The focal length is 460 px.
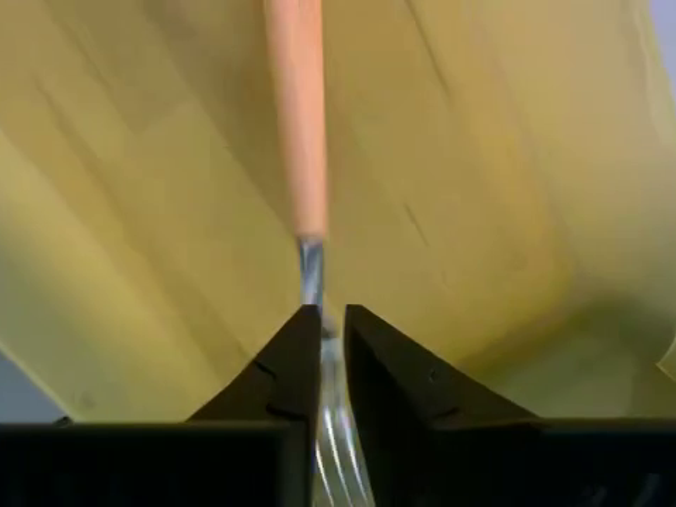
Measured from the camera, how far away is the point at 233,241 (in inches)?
6.95

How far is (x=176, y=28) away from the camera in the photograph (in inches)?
5.91

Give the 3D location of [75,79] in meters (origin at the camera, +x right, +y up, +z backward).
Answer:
(-0.090, 0.060, -0.150)

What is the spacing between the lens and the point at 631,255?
178 mm

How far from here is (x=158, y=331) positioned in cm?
18.3

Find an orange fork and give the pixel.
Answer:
[297, 127]

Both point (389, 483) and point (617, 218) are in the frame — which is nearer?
point (389, 483)

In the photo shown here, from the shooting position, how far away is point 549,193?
0.624ft

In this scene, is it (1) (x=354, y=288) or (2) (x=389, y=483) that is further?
(1) (x=354, y=288)

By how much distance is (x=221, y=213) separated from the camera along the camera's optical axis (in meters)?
0.172

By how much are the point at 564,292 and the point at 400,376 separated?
15.5 centimetres

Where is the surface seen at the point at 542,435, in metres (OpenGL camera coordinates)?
(0.017, -0.015, -0.040)

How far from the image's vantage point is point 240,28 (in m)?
0.155

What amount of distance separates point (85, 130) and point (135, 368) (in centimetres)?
9.6

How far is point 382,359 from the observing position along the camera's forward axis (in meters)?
0.079

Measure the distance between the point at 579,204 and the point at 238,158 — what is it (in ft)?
0.444

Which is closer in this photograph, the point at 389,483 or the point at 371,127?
the point at 389,483

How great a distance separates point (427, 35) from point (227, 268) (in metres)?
0.113
